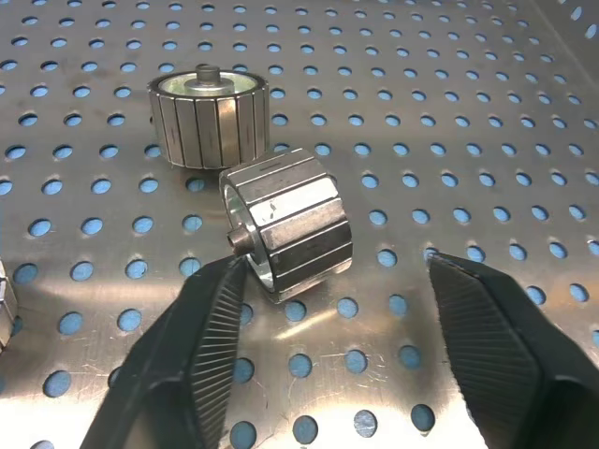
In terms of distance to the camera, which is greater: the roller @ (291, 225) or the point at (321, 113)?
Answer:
The point at (321, 113).
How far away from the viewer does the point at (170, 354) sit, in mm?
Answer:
About 63 mm.
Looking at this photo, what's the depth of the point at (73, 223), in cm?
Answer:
About 11.8 cm.
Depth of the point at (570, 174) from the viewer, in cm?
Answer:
About 15.5 cm.
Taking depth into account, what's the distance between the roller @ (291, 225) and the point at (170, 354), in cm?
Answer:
About 4.2 cm.
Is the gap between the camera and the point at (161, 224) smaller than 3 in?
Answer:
No.
